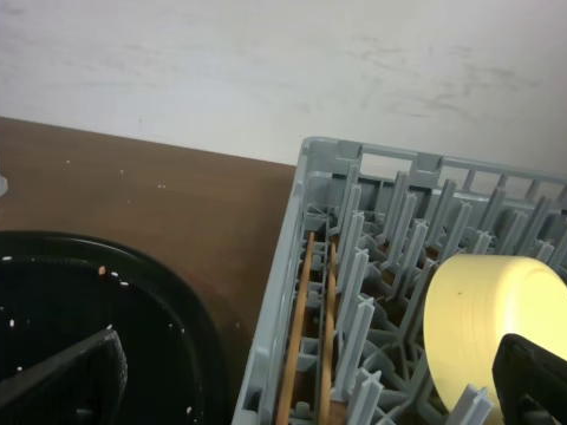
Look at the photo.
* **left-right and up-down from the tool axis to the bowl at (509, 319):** Right: 115 millimeters, then down: 72 millimeters
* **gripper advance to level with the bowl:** 98 millimeters
